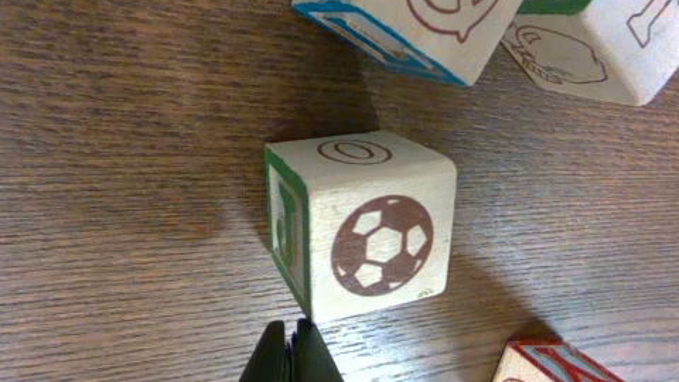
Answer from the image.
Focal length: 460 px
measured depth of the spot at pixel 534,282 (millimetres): 160
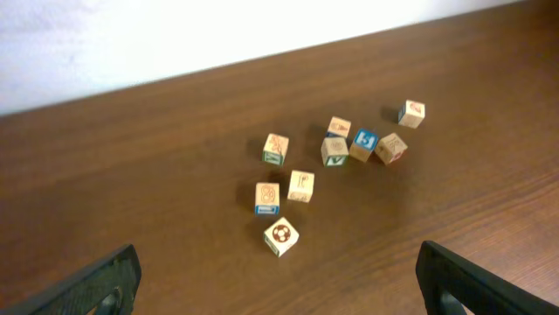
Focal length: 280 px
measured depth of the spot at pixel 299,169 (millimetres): 420
